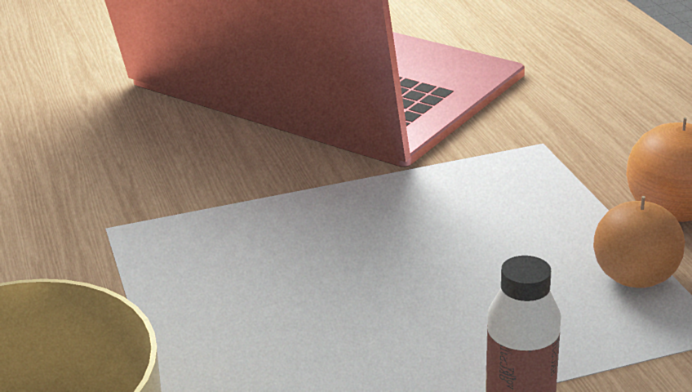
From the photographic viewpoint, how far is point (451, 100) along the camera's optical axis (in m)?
1.17

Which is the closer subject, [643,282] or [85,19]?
[643,282]

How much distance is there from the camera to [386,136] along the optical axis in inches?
42.48

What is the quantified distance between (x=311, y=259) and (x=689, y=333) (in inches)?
11.28

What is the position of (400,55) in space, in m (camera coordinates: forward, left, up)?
(1.262, -0.054, 0.139)

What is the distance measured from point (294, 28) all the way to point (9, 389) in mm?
395

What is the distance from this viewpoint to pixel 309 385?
0.85 meters

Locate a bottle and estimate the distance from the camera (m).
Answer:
[523, 329], 0.760 m

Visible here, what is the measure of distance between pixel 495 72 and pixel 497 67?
0.44 inches

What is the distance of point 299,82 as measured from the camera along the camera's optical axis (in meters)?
1.10

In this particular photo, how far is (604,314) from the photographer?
0.90 meters

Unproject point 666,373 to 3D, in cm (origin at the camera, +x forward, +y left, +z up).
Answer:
(84.5, -21.4, -11.8)

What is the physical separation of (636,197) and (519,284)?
10.93 inches

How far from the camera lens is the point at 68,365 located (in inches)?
32.54

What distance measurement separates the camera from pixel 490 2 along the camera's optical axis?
1.41 m

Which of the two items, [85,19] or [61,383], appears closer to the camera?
[61,383]

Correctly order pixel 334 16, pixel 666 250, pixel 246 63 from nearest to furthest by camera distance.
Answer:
pixel 666 250, pixel 334 16, pixel 246 63

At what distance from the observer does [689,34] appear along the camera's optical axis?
2913mm
